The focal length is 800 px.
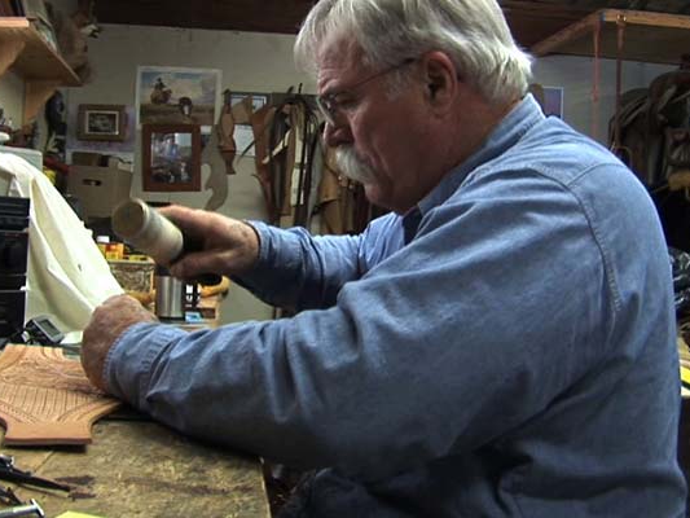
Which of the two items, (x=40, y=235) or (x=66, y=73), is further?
(x=66, y=73)

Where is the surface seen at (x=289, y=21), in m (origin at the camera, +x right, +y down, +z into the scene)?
(-0.33, -1.38, 4.65)

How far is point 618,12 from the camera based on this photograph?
3834 mm

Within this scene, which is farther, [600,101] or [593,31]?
[600,101]

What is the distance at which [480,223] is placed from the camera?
0.84 m

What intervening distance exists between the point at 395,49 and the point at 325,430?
0.51 m

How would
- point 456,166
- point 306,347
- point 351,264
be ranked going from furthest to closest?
point 351,264 > point 456,166 > point 306,347

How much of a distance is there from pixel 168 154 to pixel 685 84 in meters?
2.98

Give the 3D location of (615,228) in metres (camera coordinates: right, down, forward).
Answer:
(0.28, -0.03, 0.86)

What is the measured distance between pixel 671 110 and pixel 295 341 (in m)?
4.23

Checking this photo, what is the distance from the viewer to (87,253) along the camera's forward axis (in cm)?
247

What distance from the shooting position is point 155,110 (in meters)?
4.71

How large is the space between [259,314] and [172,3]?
1.85 meters

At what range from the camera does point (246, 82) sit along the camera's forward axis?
4809 millimetres

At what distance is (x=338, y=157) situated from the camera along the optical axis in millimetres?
1240

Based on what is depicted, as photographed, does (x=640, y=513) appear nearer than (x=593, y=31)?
Yes

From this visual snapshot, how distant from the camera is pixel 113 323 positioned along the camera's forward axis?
1044 millimetres

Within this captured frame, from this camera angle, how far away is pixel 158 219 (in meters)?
1.19

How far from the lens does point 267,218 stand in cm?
479

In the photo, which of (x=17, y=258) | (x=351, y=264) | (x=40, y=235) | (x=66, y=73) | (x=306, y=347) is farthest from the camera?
(x=66, y=73)

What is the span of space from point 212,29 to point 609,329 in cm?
433

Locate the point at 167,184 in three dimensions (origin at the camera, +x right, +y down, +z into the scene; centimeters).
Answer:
(-106, -44, 474)

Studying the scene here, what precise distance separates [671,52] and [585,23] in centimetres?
111
